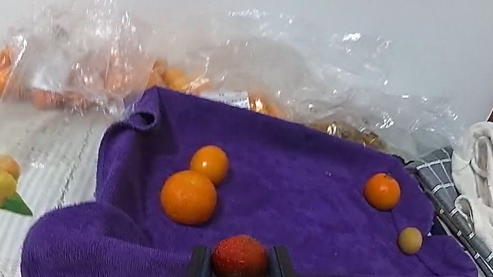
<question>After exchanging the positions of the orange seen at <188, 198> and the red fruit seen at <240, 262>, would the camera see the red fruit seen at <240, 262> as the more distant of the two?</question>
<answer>yes</answer>
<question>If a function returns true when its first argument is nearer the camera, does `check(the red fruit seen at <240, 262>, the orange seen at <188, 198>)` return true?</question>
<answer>yes</answer>
